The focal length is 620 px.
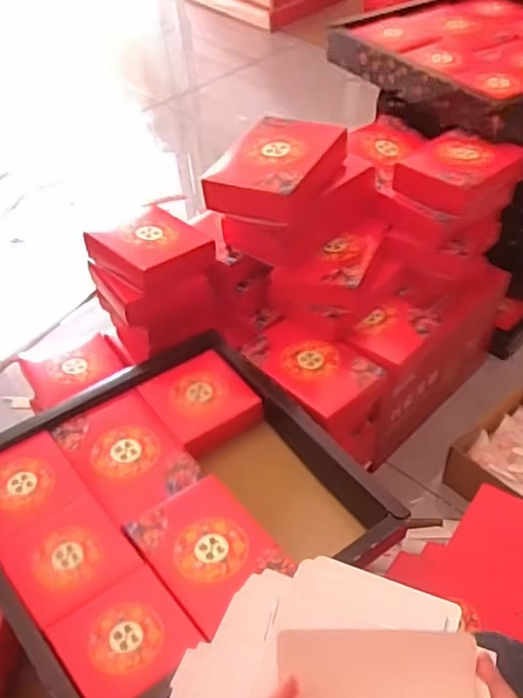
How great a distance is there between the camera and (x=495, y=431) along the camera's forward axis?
106.1cm

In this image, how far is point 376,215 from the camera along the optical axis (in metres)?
1.056

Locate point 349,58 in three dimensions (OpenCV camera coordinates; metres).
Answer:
(0.174, -0.503, 1.298)

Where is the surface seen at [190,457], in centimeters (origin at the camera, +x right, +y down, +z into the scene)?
(-9.2, 15.0, 82.4)

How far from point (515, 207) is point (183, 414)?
78.8cm

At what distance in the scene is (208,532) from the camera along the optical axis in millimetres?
723

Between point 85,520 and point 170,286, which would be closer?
point 85,520

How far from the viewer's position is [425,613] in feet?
1.441

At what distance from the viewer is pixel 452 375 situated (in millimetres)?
1160

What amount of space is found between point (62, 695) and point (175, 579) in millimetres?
164

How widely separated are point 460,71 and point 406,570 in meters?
0.852

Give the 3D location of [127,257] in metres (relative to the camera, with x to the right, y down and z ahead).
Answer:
(-0.176, -0.107, 0.935)

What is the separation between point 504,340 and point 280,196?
663 mm

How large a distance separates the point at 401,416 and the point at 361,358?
0.539ft

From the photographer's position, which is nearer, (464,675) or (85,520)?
(464,675)

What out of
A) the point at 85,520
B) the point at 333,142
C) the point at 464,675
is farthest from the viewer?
the point at 333,142

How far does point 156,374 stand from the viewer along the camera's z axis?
3.118ft

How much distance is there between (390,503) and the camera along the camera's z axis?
2.354 ft

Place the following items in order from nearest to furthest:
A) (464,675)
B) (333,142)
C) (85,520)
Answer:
(464,675), (85,520), (333,142)

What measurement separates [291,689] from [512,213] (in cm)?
112.5

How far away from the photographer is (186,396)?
2.954ft

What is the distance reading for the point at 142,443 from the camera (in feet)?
2.778
